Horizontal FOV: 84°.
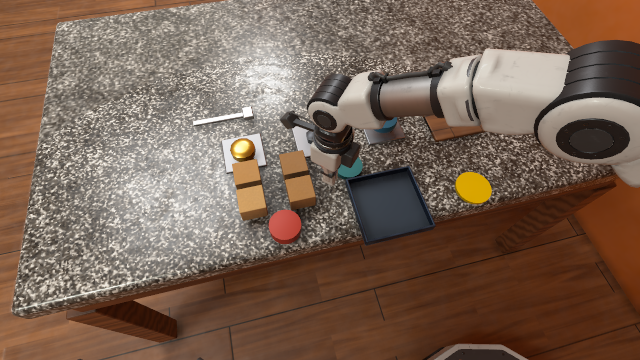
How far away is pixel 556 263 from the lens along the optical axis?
1.55m

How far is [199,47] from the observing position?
106.7 cm

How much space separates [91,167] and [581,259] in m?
1.88

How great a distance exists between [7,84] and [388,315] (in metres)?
2.35

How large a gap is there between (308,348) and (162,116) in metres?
0.99

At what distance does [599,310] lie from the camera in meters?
1.46

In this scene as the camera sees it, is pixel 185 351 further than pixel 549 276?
No

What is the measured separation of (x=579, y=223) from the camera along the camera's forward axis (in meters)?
1.65

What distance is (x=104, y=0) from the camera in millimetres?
2357

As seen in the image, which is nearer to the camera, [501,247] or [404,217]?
[404,217]

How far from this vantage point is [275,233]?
752 mm

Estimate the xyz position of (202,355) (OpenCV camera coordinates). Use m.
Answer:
(-0.443, 0.662, 1.340)

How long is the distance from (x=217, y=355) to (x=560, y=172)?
128.1 centimetres

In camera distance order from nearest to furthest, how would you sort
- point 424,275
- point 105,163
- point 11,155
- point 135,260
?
1. point 135,260
2. point 105,163
3. point 424,275
4. point 11,155

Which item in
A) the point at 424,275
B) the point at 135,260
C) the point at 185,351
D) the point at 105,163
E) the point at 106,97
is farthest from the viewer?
the point at 424,275

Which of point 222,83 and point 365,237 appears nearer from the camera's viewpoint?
point 365,237

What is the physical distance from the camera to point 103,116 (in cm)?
93.0

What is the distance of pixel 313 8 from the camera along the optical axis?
117.1 centimetres

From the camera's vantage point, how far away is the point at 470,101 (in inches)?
14.82

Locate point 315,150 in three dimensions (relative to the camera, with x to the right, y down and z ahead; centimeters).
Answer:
(-0.8, -5.0, 60.0)

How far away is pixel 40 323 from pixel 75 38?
108.9 centimetres

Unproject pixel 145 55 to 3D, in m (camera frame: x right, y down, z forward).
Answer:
(-0.513, -0.366, 1.045)

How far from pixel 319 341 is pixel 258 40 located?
110.5 centimetres
